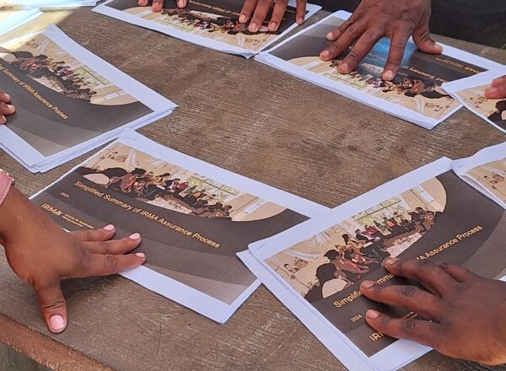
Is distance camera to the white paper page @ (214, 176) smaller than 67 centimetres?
nope

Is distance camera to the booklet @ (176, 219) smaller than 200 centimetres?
yep

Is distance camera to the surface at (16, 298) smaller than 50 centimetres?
nope

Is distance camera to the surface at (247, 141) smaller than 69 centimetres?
nope

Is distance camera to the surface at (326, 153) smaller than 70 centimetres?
nope

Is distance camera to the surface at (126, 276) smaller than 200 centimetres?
yep

